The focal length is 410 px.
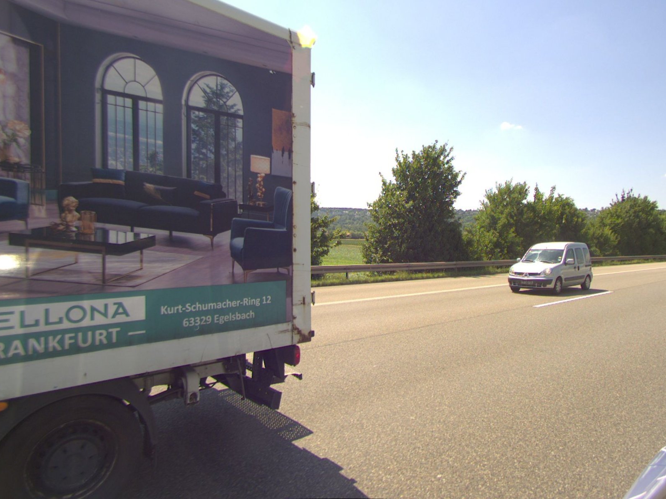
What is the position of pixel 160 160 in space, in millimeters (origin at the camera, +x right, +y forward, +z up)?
(-997, 2417, 498)

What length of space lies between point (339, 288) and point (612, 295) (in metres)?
8.85

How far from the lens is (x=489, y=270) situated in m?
24.3

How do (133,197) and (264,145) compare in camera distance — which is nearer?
(133,197)

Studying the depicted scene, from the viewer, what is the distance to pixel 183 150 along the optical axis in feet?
8.16

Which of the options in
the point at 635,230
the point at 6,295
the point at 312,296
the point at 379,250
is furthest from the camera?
the point at 635,230

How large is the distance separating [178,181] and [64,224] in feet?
2.04

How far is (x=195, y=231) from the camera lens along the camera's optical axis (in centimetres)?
253

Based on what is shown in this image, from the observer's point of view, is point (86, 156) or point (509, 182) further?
point (509, 182)

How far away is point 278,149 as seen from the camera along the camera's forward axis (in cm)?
295

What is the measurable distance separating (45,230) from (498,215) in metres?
33.5

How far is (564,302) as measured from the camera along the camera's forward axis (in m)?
11.2

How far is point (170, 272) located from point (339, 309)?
308 inches

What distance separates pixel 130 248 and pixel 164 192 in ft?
1.18

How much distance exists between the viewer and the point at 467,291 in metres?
14.1

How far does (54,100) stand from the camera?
6.79 feet

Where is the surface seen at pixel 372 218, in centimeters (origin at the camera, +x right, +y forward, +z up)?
(245, 2555, 185)

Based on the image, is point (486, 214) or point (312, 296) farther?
point (486, 214)

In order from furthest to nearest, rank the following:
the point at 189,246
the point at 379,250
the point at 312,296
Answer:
the point at 379,250 → the point at 312,296 → the point at 189,246

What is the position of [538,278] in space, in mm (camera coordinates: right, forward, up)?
(6808, 13564, -920)

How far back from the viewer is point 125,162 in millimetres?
2286

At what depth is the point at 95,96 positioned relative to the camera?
218cm

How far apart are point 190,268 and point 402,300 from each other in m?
9.50
